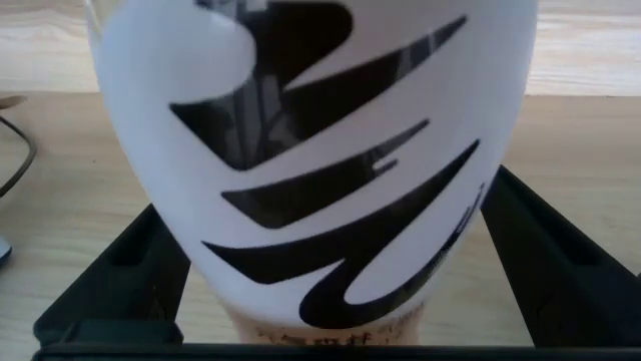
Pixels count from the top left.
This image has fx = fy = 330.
Q1. I'm trying to figure out if the spot at (621, 293) or the spot at (626, 253) is closer to the camera. Which? Return JSON.
A1. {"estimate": "spot at (621, 293)"}

Q2. Which of the spot at (593, 335) and the spot at (548, 164) is the camera farther from? Return JSON.
A2. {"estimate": "spot at (548, 164)"}

Q3. Range to the spot at (601, 185)? In inches, please. Return JSON.
A3. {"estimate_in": 9.9}

Q4. depth of the spot at (549, 34)
In inches, please. Return JSON.
A4. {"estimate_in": 12.6}

Q5. camera to the spot at (140, 334) distance pls
In inches, please. Return JSON.
A5. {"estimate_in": 2.4}

Q6. Distance of the spot at (140, 334) relative to the spot at (593, 335)? In inches, please. Return JSON.
A6. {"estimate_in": 3.5}

